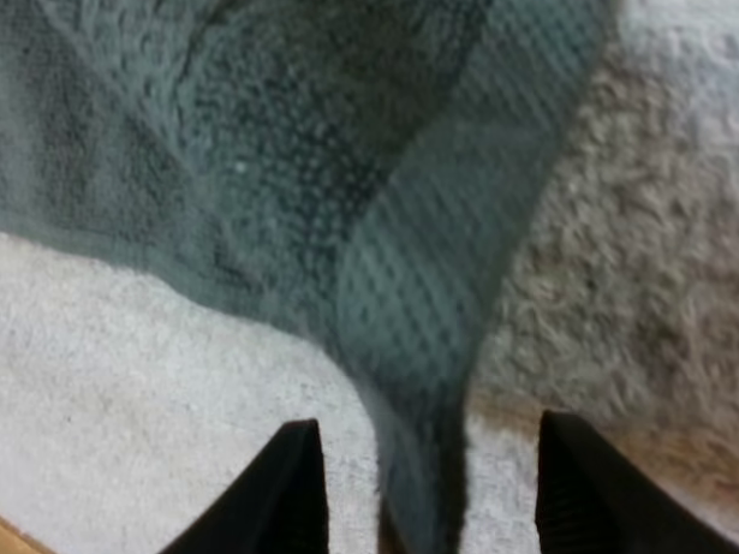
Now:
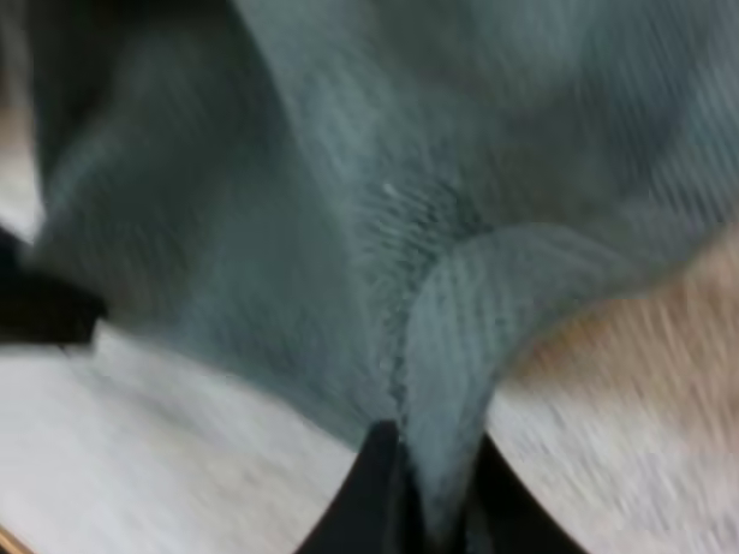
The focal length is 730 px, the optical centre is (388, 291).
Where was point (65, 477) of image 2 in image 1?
out of view
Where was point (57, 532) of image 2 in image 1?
out of view
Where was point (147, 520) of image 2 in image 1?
[38, 458]
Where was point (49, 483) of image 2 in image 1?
out of view
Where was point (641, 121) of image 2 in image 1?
out of view
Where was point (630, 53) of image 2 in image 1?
out of view
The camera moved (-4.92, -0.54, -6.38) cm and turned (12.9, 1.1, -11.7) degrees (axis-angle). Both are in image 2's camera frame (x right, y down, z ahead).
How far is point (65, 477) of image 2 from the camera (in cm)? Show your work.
Match in image 1: out of view, so can't triangulate
Depth by eye ≈ 36.4 cm
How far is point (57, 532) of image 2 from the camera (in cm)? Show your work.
Match in image 1: out of view, so can't triangulate
Depth by eye ≈ 37.2 cm
